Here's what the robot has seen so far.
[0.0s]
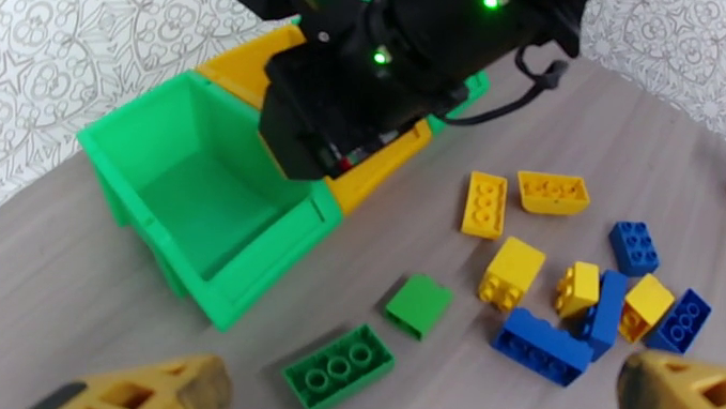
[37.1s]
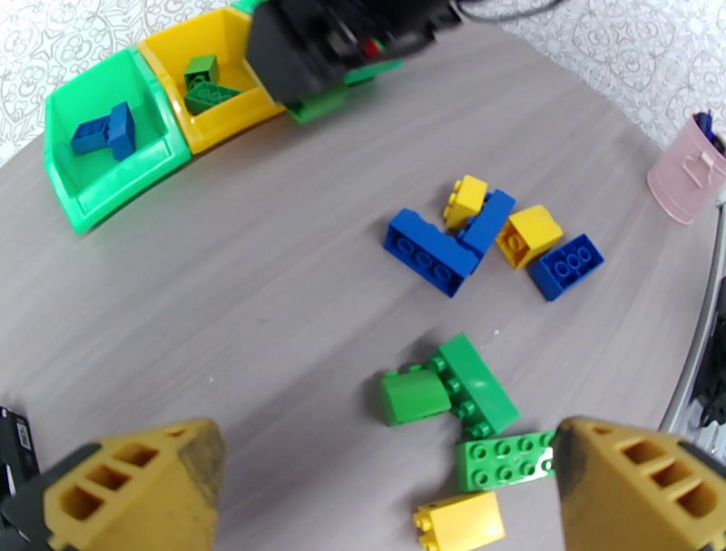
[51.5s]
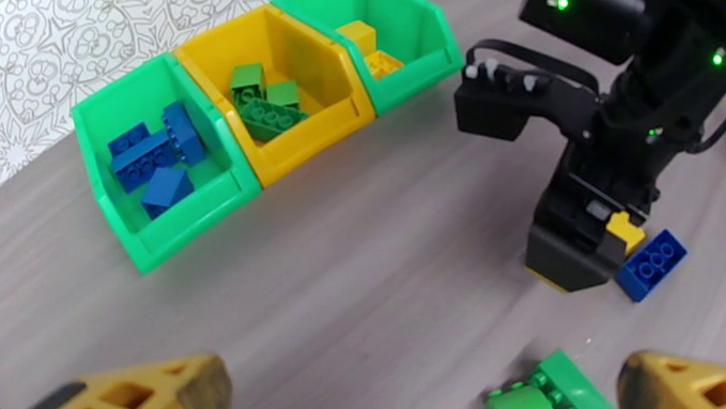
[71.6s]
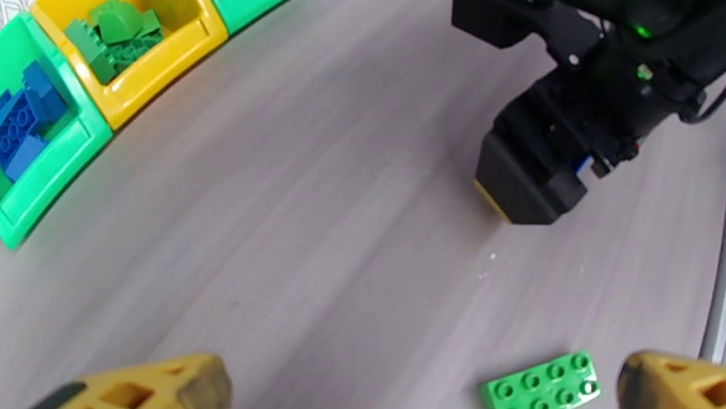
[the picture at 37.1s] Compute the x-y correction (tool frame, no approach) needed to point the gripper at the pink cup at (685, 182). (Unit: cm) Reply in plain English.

Go 35.7 cm right and 2.0 cm up.

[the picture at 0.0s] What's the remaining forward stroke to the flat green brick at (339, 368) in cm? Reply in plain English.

The flat green brick at (339, 368): 11.1 cm.

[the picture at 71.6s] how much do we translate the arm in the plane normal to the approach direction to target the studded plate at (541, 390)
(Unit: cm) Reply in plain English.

6.7 cm right and 11.9 cm down, roughly.

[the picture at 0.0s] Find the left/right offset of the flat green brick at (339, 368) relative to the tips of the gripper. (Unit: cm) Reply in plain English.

Probably 4.8 cm left.

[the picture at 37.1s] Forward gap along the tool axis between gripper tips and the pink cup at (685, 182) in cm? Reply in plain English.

Around 26.7 cm to go.

